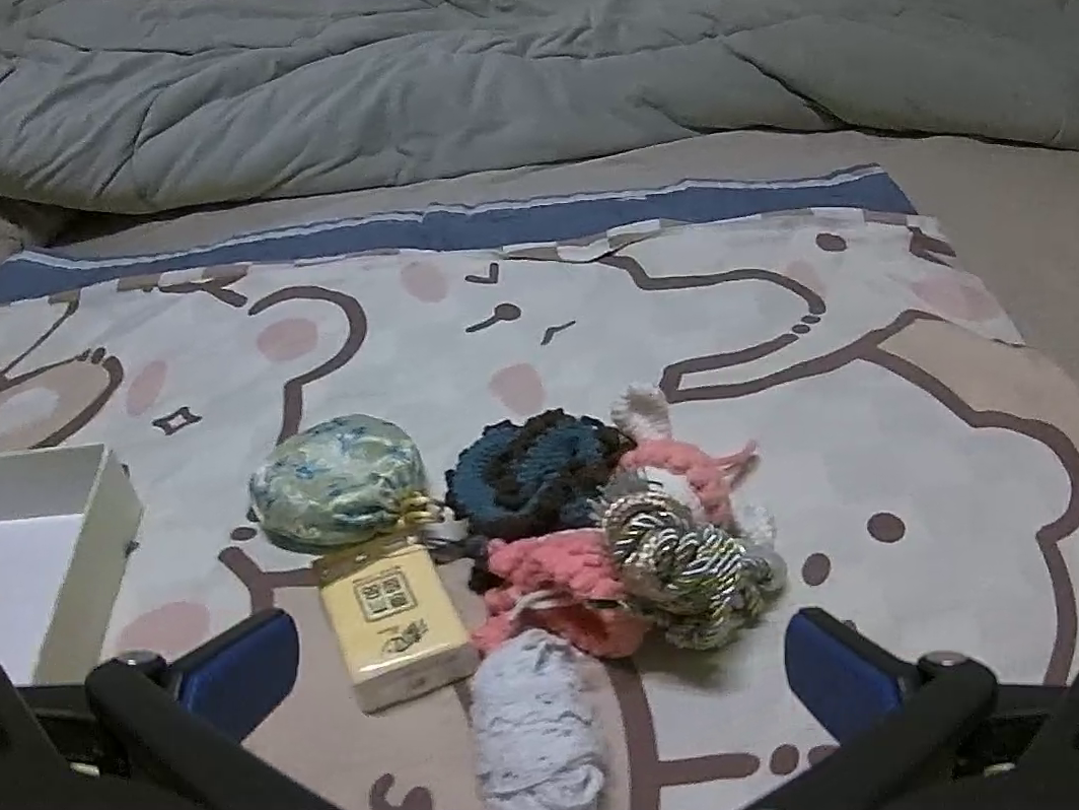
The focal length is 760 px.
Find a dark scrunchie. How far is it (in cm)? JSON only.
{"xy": [531, 473], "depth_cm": 32.7}
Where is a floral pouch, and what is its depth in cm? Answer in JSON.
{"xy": [337, 480], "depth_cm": 35.7}
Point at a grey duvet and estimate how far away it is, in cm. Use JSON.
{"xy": [531, 27], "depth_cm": 68.9}
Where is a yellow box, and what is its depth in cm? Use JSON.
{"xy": [394, 625], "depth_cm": 29.9}
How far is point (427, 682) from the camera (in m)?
0.297
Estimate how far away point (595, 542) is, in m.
0.298
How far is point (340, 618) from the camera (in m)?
0.303
